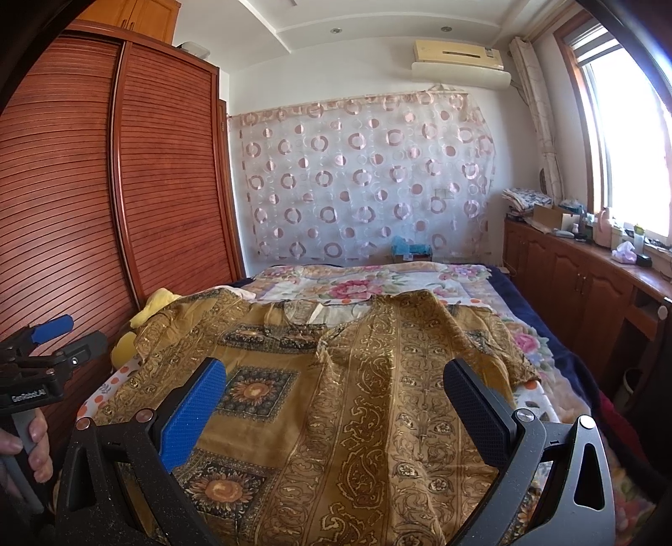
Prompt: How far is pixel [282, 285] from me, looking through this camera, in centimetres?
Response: 130.0 centimetres

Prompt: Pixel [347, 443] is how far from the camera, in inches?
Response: 8.2 inches

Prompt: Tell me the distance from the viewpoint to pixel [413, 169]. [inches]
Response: 70.9 inches

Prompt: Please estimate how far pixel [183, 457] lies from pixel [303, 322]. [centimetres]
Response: 39.2 centimetres

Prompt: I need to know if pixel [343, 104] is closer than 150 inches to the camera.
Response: yes

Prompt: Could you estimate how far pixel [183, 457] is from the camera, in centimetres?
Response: 6.1 centimetres

